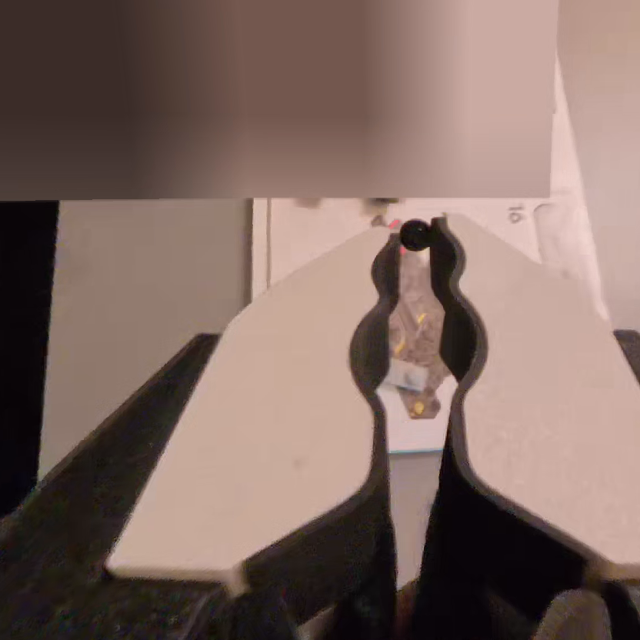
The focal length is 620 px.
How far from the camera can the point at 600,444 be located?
0.240 feet

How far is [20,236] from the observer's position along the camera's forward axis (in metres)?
0.249

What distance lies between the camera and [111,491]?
0.257ft

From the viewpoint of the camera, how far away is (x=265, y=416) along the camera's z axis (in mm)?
84

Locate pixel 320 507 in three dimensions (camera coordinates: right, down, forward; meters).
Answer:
(0.001, 0.021, 0.072)

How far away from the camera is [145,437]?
0.084 m

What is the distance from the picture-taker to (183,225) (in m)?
0.223

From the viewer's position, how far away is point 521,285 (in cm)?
10.1

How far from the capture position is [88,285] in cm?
21.5

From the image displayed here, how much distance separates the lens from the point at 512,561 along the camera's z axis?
69 millimetres
